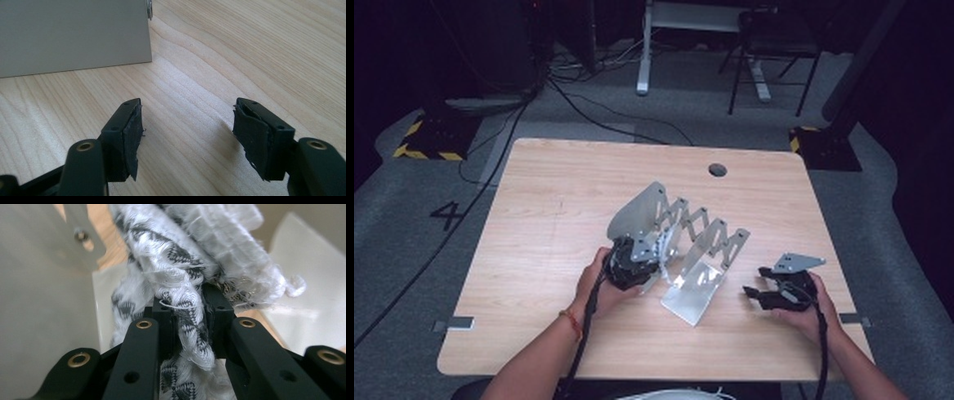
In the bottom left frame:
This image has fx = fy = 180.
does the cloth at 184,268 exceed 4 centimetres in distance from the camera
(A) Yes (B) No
A
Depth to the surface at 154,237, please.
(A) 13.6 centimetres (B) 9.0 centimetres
B
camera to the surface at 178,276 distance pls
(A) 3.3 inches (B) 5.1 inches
A
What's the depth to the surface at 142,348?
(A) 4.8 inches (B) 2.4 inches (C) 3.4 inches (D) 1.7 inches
B
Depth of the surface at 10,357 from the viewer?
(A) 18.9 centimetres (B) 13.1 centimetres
B
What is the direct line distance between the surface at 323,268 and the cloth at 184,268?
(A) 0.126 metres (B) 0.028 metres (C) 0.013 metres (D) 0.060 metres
A
